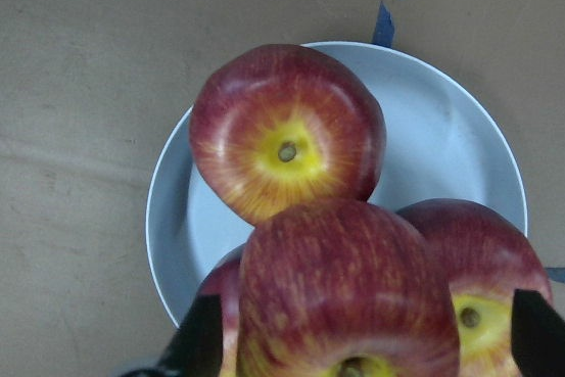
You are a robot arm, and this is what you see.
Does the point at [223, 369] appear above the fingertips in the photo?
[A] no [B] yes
A
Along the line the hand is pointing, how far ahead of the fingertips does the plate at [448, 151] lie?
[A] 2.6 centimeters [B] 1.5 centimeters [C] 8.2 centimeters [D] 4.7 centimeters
C
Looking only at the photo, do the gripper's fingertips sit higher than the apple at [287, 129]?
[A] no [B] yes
A
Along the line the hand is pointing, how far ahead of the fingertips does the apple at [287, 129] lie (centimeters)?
1.4 centimeters
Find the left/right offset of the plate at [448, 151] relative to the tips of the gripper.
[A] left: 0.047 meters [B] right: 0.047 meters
B
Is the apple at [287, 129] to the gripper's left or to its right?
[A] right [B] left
B
